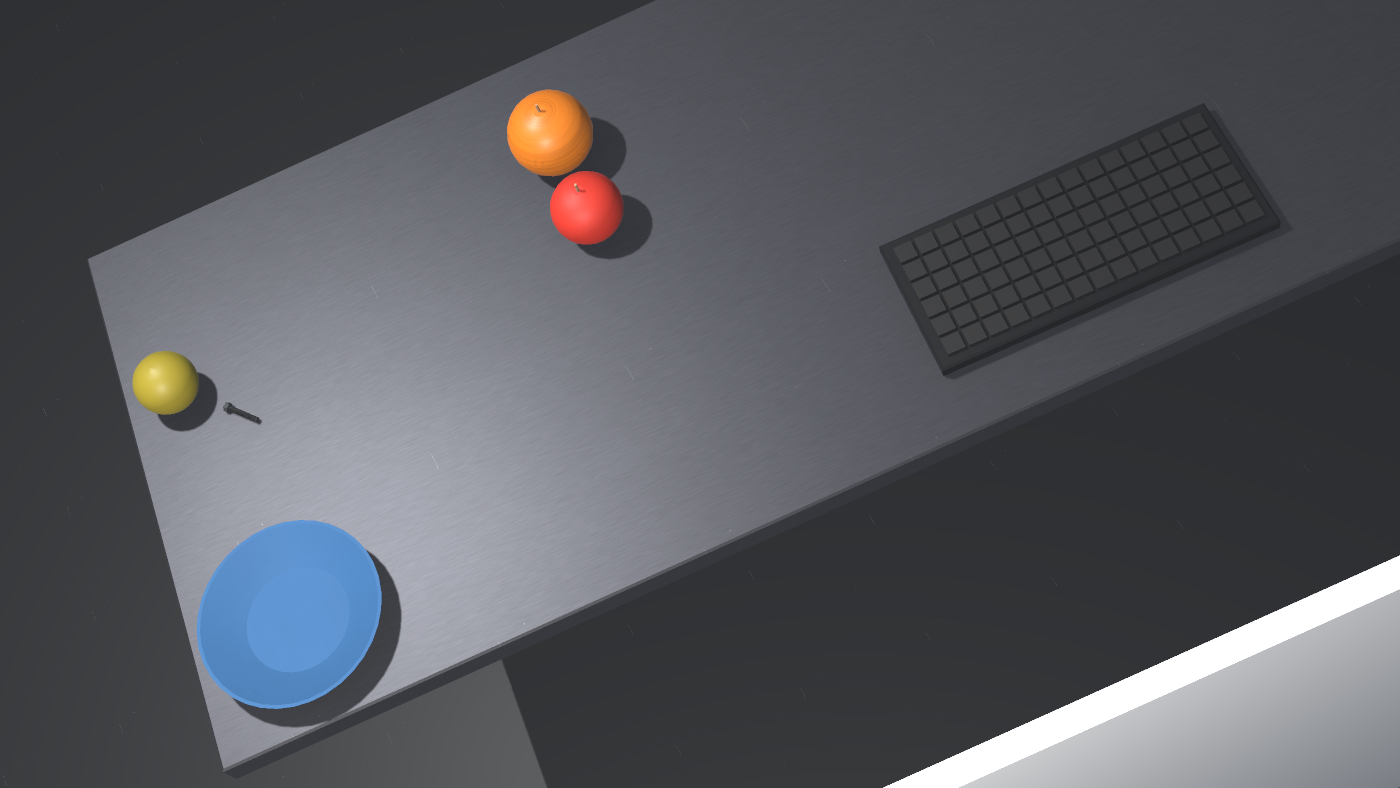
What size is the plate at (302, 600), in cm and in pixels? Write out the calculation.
Physical span ≈ 16.1 cm
Opposite edges: (218, 685), (359, 543)
Apparent span = √((359 − 218)² + (685 − 543)²) = 200 px
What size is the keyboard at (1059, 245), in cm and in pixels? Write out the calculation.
Physical span ≈ 30.2 cm
Opposite edges: (911, 311), (1243, 164)
Apparent span = √((1243 − 911)² + (311 − 164)²) = 363 px
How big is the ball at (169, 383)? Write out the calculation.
Physical span ≈ 5.6 cm
Opposite edges: (132, 383), (198, 383)
Apparent span = 198 − 132 = 66 px
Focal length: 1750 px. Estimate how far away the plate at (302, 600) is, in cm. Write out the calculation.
Depth = focal length × physical span / apparent span = 1750 × 16.1 / 200 = 140.9 cm
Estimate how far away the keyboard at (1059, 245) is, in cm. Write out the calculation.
Depth = focal length × physical span / apparent span = 1750 × 30.2 / 363 = 145.6 cm
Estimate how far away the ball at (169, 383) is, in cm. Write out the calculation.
Depth = focal length × physical span / apparent span = 1750 × 5.6 / 66 = 148.5 cm
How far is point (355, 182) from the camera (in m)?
1.63
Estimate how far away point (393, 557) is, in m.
1.47
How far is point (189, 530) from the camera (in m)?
1.52
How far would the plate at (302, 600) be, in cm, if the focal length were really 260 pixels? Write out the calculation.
Depth = focal length × physical span / apparent span = 260 × 16.1 / 200 = 20.9 cm
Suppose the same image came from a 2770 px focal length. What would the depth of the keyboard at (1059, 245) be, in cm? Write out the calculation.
Depth = focal length × physical span / apparent span = 2770 × 30.2 / 363 = 230.5 cm
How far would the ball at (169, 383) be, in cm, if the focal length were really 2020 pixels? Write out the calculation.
Depth = focal length × physical span / apparent span = 2020 × 5.6 / 66 = 171.4 cm
